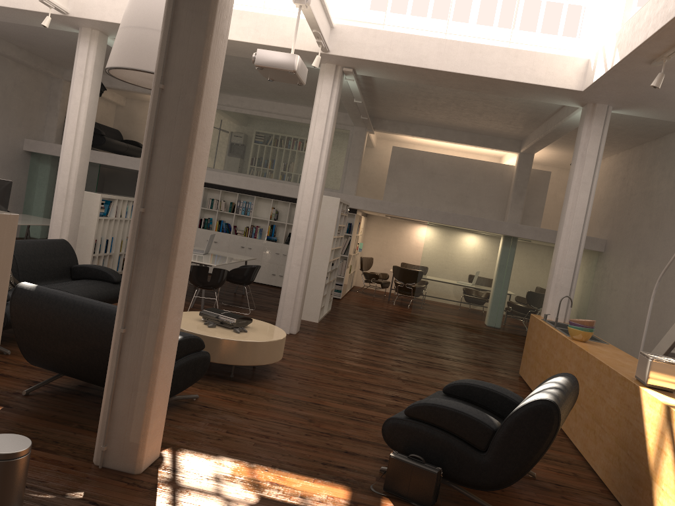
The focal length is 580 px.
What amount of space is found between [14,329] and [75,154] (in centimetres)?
657

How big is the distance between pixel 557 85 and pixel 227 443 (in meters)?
7.55

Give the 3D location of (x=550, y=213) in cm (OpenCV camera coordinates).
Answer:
(734, -138, 2018)

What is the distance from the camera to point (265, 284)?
56.5 ft

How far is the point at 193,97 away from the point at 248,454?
3163 millimetres

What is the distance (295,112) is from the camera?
56.3 ft

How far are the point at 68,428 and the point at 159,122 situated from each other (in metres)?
2.86

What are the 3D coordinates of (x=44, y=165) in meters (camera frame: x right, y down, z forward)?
(-8.85, -2.66, 17.65)

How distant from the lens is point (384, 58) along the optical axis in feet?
32.1

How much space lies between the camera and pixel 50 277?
903 cm

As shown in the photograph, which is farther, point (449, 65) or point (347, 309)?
point (347, 309)

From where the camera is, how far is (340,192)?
17190mm

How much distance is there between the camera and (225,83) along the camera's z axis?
15.8 metres

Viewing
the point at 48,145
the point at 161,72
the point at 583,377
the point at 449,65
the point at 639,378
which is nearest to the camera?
the point at 161,72

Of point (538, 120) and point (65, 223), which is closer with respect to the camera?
point (65, 223)

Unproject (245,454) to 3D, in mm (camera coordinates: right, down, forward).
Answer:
(-839, 1837, 5333)

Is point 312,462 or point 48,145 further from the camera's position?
point 48,145

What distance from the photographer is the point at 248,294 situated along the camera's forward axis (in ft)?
48.1

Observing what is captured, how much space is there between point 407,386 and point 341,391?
4.36 ft

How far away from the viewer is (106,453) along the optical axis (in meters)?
4.61

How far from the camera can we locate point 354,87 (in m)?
11.7

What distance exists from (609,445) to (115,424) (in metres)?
4.92

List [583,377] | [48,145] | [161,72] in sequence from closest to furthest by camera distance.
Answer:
[161,72], [583,377], [48,145]
